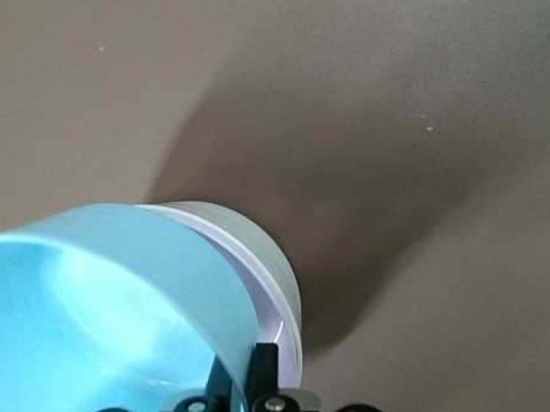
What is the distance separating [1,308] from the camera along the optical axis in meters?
0.173

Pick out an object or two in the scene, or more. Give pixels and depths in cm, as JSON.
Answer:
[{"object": "light sky-blue plastic bowl", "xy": [70, 329], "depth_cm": 19.1}]

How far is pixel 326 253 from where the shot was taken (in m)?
0.210

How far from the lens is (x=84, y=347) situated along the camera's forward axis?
0.633 feet

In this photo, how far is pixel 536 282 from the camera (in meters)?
0.186

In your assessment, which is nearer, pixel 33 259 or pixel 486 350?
pixel 33 259

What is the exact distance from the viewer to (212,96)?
20.5 centimetres

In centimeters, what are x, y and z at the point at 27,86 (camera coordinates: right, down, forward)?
(-12.4, -6.0, 23.2)

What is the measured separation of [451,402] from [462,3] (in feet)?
0.557

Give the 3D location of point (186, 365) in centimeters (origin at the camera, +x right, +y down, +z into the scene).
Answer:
(-3.6, 6.6, 19.4)

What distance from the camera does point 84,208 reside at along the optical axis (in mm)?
154

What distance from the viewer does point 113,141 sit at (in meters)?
0.226

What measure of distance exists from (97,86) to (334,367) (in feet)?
0.575

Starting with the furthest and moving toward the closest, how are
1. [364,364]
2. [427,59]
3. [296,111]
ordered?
[364,364] > [296,111] > [427,59]

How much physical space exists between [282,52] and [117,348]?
14.0cm

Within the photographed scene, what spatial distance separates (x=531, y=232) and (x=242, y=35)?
0.140 metres

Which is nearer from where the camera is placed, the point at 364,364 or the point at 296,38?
the point at 296,38

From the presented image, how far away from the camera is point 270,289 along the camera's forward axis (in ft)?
0.578
